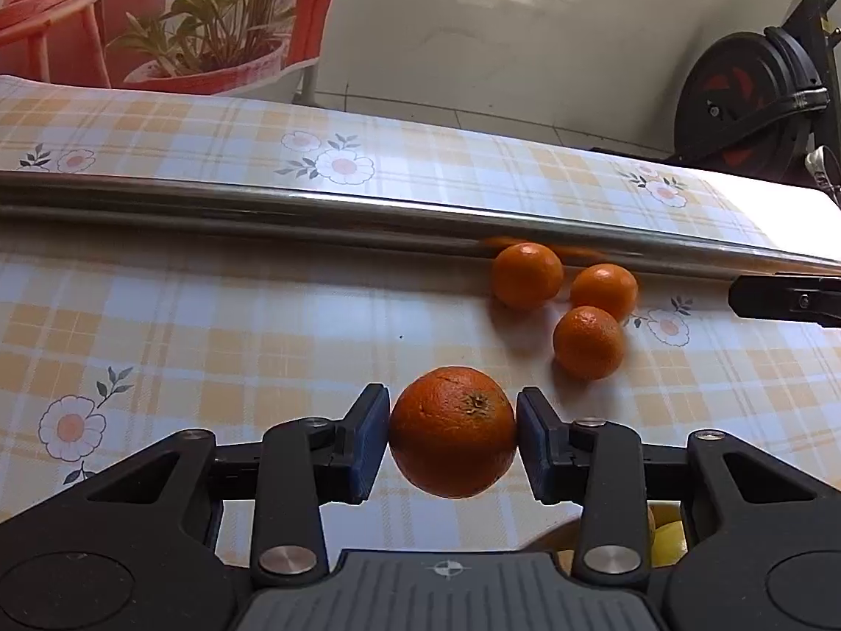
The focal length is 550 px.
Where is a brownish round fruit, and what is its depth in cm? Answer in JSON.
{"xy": [453, 429], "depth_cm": 13.0}
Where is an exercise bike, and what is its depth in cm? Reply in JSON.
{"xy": [760, 96], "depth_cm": 110.7}
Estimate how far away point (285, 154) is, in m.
0.35
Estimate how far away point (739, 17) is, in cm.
132.4
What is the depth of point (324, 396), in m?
0.23
